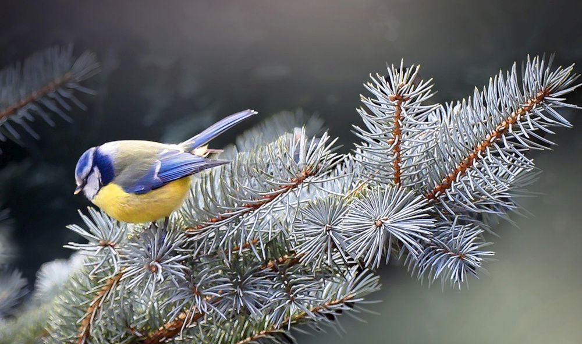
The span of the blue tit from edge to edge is 1.8 inches.
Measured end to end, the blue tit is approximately 4.3 inches.
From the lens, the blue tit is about 16.3 inches away.
